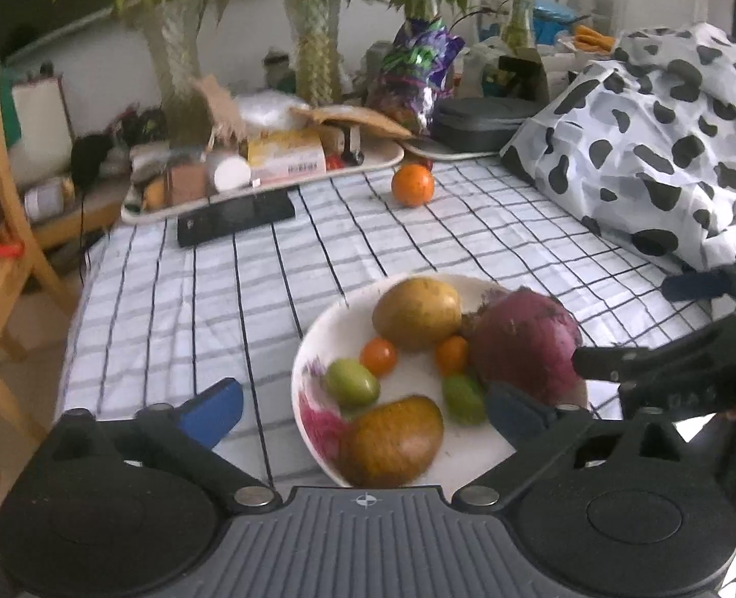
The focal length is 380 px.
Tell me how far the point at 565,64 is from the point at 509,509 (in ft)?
2.54

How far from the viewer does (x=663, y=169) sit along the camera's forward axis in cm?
40.7

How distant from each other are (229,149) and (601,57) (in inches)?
30.40

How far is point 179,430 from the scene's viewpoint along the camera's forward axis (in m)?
0.08

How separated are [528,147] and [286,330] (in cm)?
43.1

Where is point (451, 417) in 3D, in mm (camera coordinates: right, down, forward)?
(57, 81, 248)

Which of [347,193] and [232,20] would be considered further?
[232,20]

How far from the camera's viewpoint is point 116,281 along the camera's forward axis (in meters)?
0.37

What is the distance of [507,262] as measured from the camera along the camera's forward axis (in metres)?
0.38

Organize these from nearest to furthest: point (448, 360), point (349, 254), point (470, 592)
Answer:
point (470, 592), point (448, 360), point (349, 254)

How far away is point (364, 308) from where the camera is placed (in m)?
0.30

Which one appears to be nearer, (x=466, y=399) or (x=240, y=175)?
(x=466, y=399)

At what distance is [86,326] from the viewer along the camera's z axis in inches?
12.55

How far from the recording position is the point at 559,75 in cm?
56.3

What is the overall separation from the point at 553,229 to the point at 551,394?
283 mm

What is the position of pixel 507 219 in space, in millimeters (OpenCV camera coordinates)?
(169, -96, 433)

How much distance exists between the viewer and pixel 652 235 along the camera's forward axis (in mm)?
359

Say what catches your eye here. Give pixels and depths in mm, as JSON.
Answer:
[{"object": "white bowl", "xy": [317, 344], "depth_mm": 273}, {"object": "black box", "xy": [235, 218], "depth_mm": 437}, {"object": "purple-red dragon fruit", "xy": [523, 344], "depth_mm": 209}]
